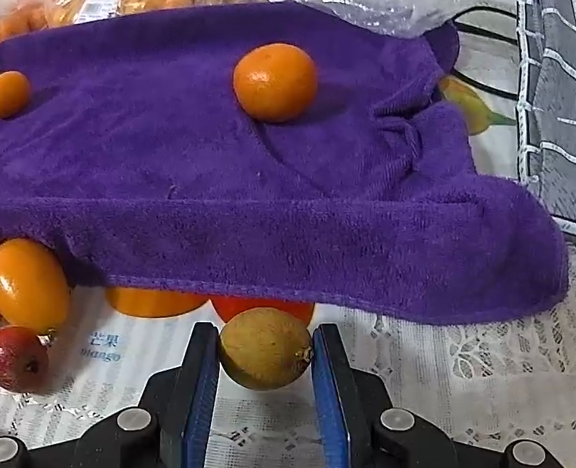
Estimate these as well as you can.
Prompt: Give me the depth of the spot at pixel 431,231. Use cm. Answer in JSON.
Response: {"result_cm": 12.9}

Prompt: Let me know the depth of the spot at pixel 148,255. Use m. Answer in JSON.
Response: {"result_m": 0.149}

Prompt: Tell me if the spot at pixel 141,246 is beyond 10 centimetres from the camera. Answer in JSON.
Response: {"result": true}

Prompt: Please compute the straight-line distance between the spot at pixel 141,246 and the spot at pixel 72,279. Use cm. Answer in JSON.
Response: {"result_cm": 4.0}

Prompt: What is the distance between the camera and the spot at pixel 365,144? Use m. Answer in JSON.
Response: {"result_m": 0.203}

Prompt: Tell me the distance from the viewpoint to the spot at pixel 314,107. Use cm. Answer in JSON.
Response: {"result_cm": 22.9}

